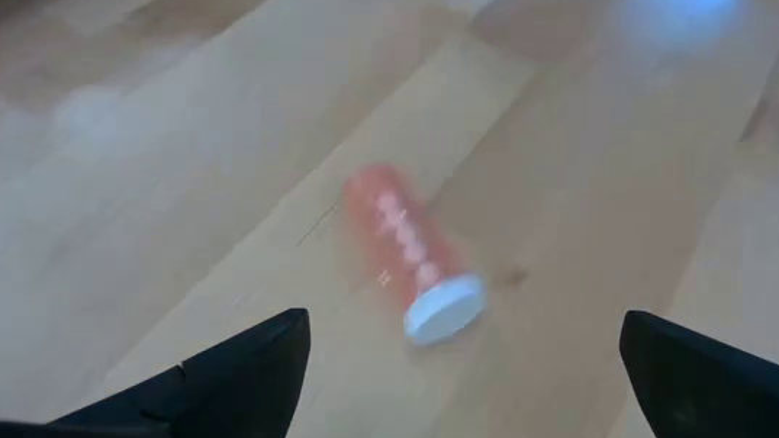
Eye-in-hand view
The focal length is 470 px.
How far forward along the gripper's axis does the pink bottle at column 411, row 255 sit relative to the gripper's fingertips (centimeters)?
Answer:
Roughly 6.5 centimeters.
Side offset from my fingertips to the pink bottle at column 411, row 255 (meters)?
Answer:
I'd say 0.014 meters to the left.
